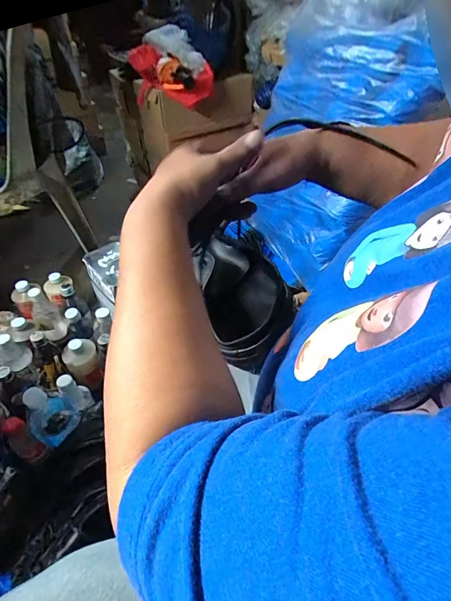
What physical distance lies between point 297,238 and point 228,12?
0.729m

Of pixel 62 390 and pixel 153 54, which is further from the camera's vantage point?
pixel 153 54

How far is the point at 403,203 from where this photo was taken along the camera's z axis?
26.4 cm

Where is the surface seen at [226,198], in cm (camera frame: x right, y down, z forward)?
(0.1, -9.6, 33.1)

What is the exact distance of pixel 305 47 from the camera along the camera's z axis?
2.162 ft

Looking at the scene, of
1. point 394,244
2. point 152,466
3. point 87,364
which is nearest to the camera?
point 152,466

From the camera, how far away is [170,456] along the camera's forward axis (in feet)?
0.511

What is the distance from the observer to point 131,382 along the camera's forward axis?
187 millimetres

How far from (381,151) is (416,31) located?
352mm

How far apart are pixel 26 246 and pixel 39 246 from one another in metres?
0.038

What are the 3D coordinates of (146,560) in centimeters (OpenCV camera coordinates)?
(-3.0, 10.0, 13.7)

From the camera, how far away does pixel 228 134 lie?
43.89 inches

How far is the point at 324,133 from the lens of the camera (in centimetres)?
35.4

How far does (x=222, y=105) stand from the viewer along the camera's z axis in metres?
1.066

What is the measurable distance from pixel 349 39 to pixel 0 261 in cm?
113.3

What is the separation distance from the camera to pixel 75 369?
31.73 inches

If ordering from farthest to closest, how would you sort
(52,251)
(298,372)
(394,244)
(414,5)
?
(52,251) → (414,5) → (394,244) → (298,372)

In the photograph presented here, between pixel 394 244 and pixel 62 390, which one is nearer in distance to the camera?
pixel 394 244

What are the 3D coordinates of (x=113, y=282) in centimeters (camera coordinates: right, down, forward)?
(-26.2, -4.3, 82.9)

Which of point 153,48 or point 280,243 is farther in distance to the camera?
point 153,48

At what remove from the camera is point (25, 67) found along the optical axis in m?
0.741

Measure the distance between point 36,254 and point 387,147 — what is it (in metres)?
1.160

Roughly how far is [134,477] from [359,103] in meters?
0.680
